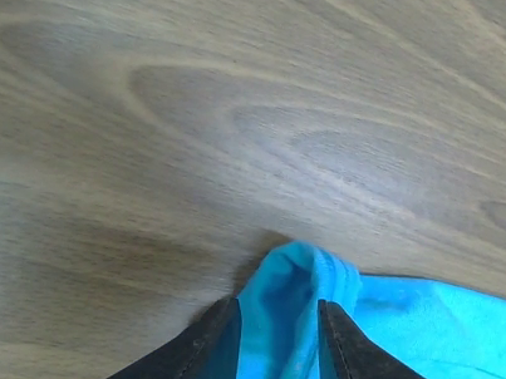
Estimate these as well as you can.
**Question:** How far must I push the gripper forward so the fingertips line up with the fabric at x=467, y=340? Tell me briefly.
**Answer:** I'd say 3.0 cm.

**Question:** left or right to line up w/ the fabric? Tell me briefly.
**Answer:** Right, as far as I can tell.

